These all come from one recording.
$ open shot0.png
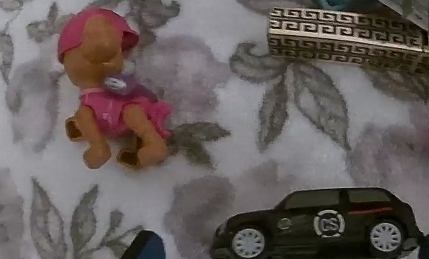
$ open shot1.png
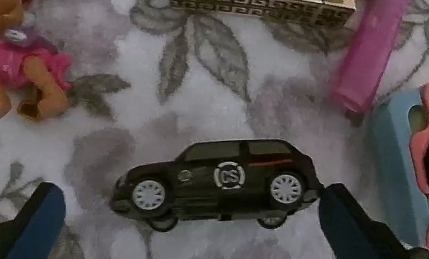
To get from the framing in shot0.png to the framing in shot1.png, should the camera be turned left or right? Right.
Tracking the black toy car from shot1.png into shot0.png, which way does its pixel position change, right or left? Right.
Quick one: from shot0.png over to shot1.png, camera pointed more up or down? Down.
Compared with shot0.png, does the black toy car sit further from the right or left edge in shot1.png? Right.
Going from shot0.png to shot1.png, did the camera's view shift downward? Yes.
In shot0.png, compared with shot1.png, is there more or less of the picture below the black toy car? Less.
